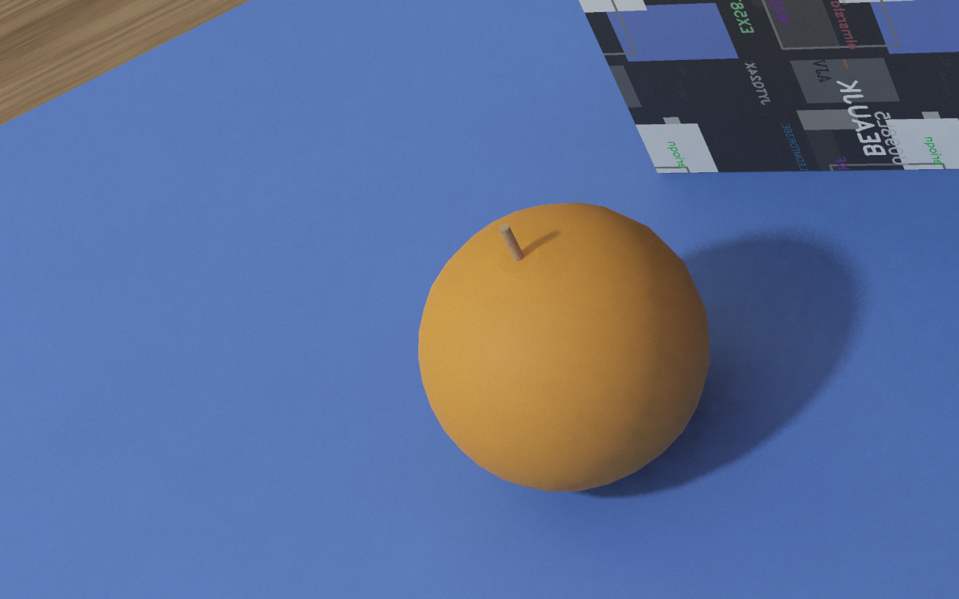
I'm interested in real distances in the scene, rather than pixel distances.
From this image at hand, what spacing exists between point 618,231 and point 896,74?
86mm

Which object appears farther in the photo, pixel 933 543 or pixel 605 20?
pixel 605 20

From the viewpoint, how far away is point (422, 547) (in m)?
0.86

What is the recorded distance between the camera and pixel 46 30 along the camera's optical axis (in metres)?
2.22

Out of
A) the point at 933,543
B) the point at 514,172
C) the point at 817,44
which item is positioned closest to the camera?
the point at 933,543

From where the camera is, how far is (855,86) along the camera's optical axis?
0.87 m

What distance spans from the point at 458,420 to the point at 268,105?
0.19 meters

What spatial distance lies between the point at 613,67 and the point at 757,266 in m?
0.06

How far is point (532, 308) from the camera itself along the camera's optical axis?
0.81m

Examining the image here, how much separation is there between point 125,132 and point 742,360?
22.6 cm

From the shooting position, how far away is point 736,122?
2.926 ft

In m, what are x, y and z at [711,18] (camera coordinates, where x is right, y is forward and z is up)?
(0.056, 0.865, 0.068)

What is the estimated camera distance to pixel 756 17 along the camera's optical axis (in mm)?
860

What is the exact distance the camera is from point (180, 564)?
88.3 centimetres

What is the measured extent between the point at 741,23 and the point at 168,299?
0.18 meters

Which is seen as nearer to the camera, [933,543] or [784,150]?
[933,543]

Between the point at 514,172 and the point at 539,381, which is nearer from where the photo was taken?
the point at 539,381

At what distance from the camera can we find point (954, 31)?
0.84 meters

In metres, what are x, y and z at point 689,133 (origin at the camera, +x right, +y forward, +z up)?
(0.053, 0.901, 0.042)

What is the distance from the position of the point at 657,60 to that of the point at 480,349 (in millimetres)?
108

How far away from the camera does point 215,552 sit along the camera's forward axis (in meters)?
0.88

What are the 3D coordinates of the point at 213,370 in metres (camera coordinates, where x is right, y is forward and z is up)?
(-0.069, 0.927, -0.018)

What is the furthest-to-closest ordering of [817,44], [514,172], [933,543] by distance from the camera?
[514,172], [817,44], [933,543]
